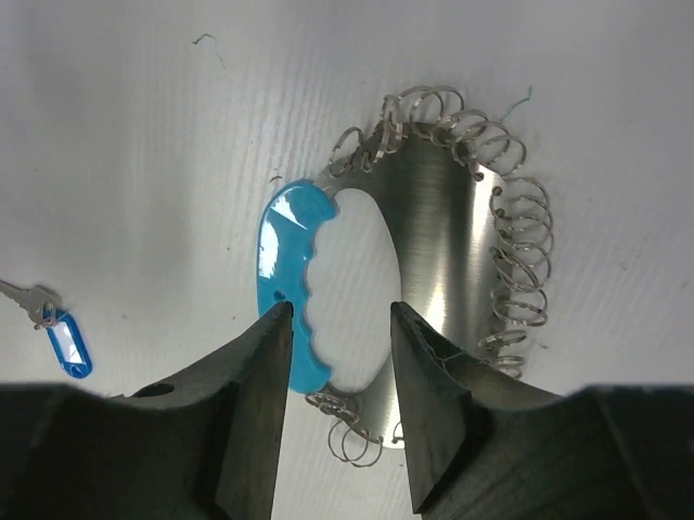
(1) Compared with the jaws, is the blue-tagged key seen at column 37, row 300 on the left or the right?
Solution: left
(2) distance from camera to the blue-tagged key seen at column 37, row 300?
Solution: ~25.3cm
